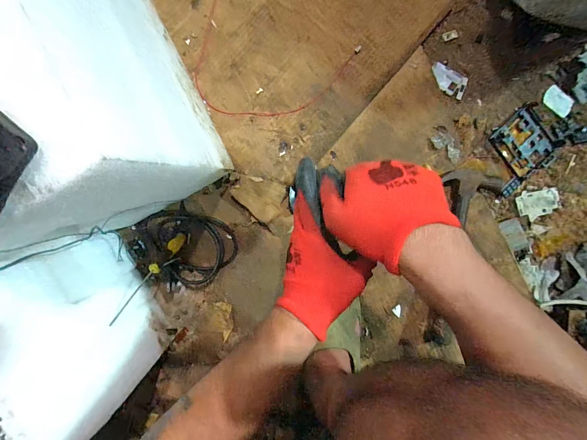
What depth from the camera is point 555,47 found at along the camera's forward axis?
0.544 m

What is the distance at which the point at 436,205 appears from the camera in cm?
25.2

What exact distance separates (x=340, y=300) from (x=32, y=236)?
0.331m

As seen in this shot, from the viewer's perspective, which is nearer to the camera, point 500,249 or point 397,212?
point 397,212

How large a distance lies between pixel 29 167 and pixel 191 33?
0.415 metres

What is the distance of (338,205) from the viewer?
260 mm

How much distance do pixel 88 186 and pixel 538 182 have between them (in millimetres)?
697

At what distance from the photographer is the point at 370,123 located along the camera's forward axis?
1.718ft

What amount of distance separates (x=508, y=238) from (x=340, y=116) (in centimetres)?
36.5

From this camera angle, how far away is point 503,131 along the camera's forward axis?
21.10 inches

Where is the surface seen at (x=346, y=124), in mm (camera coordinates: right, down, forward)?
(93, -167, 520)

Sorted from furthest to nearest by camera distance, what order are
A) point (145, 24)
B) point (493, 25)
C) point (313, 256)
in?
point (493, 25) → point (145, 24) → point (313, 256)

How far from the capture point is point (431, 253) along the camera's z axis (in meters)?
0.225

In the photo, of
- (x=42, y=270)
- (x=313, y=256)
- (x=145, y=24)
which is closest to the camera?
(x=313, y=256)

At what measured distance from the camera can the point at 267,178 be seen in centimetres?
51.6

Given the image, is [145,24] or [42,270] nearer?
[42,270]

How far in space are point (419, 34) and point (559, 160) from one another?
0.349 meters

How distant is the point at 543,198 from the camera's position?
0.545 metres

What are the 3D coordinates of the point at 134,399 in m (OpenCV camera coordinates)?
(-0.264, 0.299, 0.494)

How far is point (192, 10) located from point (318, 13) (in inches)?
8.86

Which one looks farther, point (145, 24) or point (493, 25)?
point (493, 25)

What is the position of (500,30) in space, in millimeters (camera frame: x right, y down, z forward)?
(388, -356, 556)

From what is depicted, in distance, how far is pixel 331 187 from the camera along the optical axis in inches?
11.08
